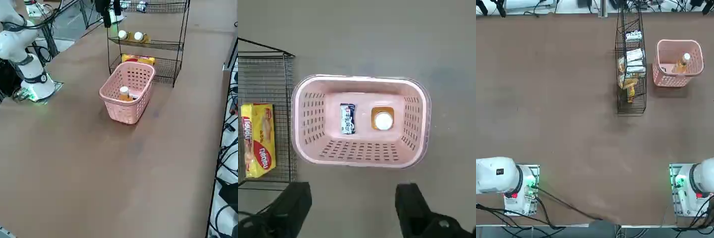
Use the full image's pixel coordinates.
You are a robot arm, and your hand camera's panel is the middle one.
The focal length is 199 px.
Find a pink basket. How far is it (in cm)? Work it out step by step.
Position in the image: (356, 80)
Endpoints: (291, 118), (430, 124)
Span in the image = sqrt((430 - 291)^2 + (124 - 118)^2) = 139 px
Real span: about 30.0 cm
Depth = focal length * real span / span in the image = 199 * 30.0 / 139 = 42.9 cm
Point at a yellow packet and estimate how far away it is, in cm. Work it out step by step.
Position in the image: (258, 138)
Endpoints: (257, 103), (261, 176)
Span in the image = sqrt((261 - 257)^2 + (176 - 103)^2) = 73 px
Real span: about 20.3 cm
Depth = focal length * real span / span in the image = 199 * 20.3 / 73 = 55.3 cm
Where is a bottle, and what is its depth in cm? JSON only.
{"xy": [383, 120], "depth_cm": 43.1}
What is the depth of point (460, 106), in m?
0.582
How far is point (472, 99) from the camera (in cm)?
57.8
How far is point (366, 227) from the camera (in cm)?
64.6
